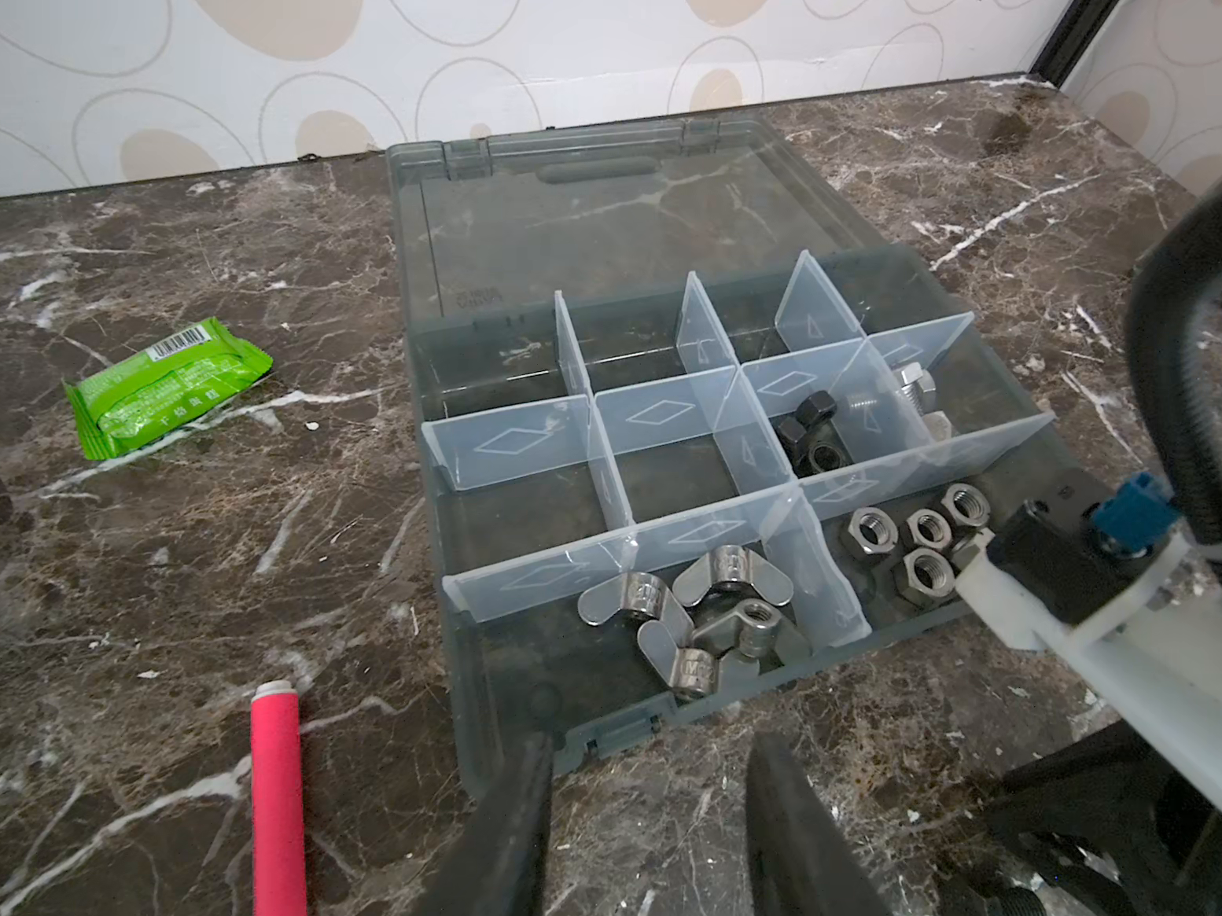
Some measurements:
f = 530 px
If you pan a magnifier downward starting at the photo's top edge, which of the green packet at (x=200, y=365) or the pink-red tube at (x=273, y=712) does it pass over first? -> the green packet
If a plate must go to the left of both the green packet at (x=200, y=365) and the small black nut at (x=818, y=408) in the image, which one must it go beside, the green packet at (x=200, y=365) or the small black nut at (x=818, y=408)? -> the green packet
To slide the green packet at (x=200, y=365) away from the centre of the photo, which side of it should you push on, right or left? -> right
If the robot visits the pink-red tube at (x=273, y=712) first and then the small black nut at (x=818, y=408), which way does it travel between them, right or left? -> right
If you read the photo like a line of Hebrew text, does the pink-red tube at (x=273, y=712) come after or before the middle? -> after
